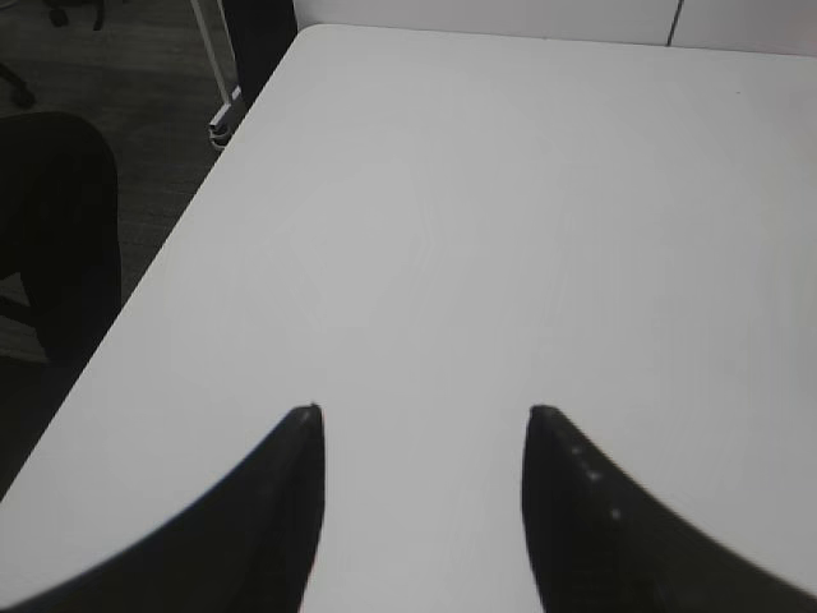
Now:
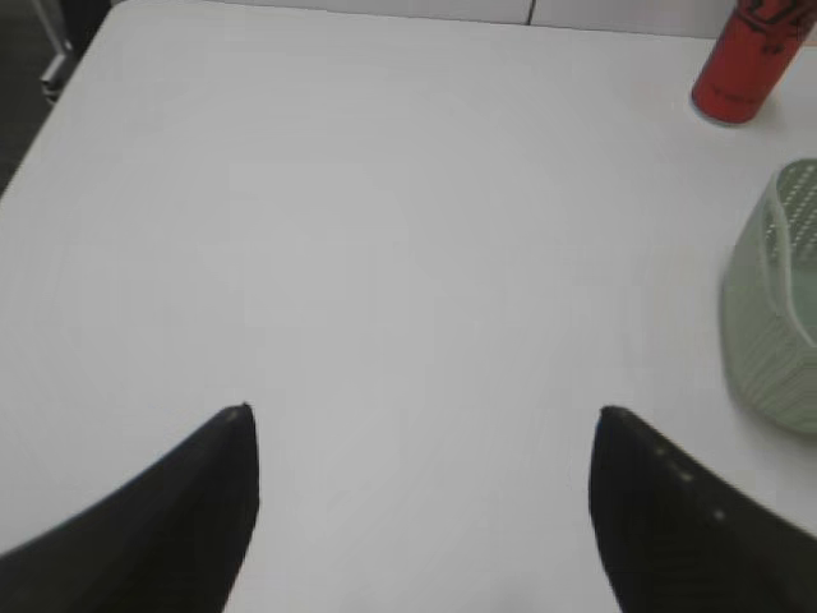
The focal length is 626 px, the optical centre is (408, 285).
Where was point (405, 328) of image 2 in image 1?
[542, 271]
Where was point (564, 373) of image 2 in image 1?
[701, 311]
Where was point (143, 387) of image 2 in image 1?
[316, 305]
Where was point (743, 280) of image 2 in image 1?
out of view
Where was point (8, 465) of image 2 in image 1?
[210, 354]
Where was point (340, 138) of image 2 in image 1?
[482, 126]
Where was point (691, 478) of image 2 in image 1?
on the gripper
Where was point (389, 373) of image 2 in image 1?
[528, 305]
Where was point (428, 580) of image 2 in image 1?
hidden
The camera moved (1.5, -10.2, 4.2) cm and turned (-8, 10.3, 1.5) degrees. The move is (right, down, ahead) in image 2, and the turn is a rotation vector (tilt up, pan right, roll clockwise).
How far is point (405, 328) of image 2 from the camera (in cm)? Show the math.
In image 1: (542, 271)
Lens distortion: small
Corrected for the turn = (542, 271) rotated by (8, -10.3, -1.5) degrees = (427, 182)
Parallax in y = 182 − 328 = -146 px
Pixels from centre = 182 − 285 = -103 px
Depth = (focal length × move down − pixels from centre × move ahead) ÷ parallax = (626 × (-10.2) − (-103) × 4.2) ÷ (-146) = (-6385.2 − (-432.6)) ÷ (-146) = -5952.6 ÷ (-146) = 40.8 cm
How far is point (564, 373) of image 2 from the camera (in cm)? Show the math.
In image 1: (701, 311)
Lens distortion: small
Corrected for the turn = (701, 311) rotated by (8, -10.3, -1.5) degrees = (573, 218)
Parallax in y = 218 − 373 = -155 px
Pixels from centre = 218 − 285 = -67 px
Depth = (focal length × move down − pixels from centre × move ahead) ÷ parallax = (626 × (-10.2) − (-67) × 4.2) ÷ (-155) = (-6385.2 − (-281.4)) ÷ (-155) = -6103.8 ÷ (-155) = 39.4 cm
